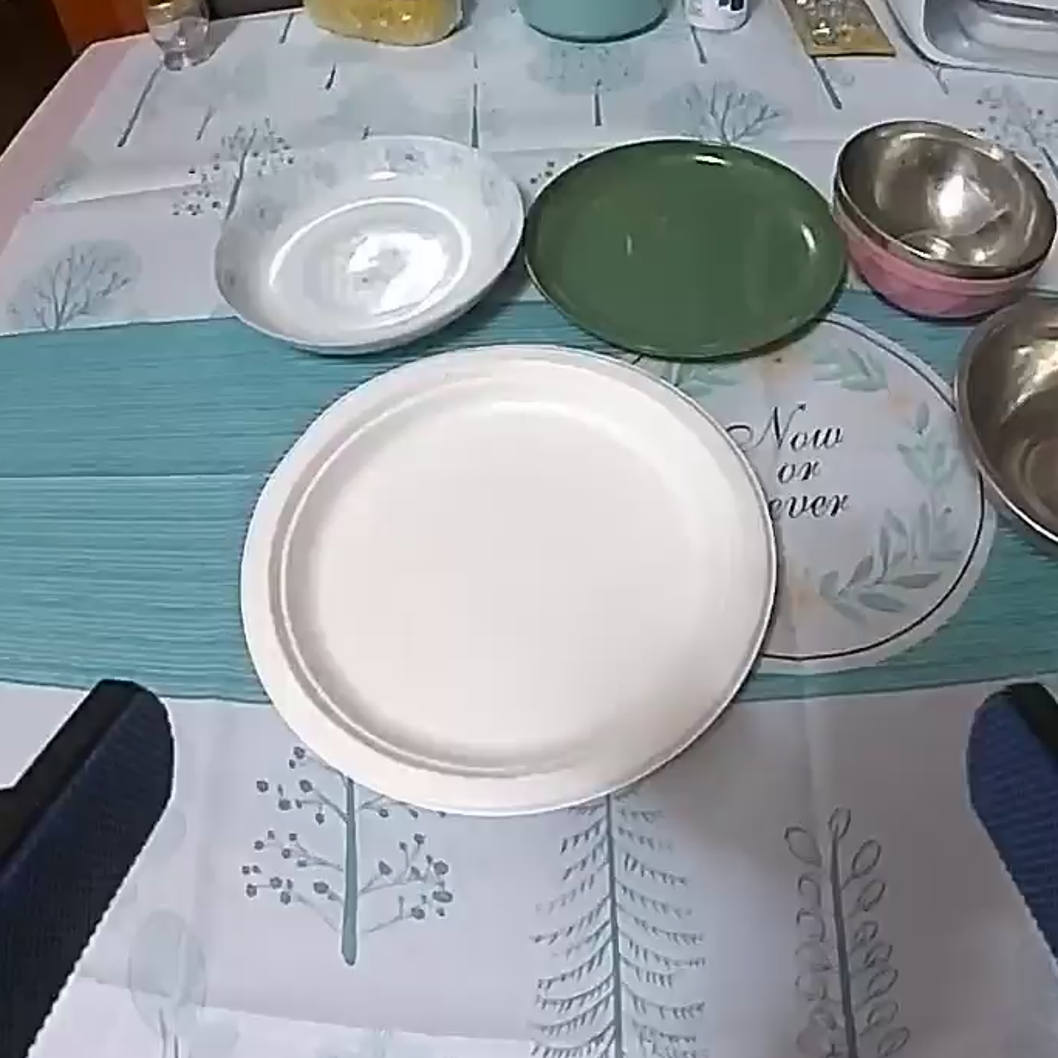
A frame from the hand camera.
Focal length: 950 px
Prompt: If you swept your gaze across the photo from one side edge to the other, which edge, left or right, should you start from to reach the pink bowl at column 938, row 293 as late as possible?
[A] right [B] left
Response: [B] left

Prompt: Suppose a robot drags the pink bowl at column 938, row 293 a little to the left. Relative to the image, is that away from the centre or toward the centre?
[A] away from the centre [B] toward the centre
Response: [B] toward the centre

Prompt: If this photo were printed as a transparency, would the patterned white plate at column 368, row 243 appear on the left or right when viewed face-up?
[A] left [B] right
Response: [A] left

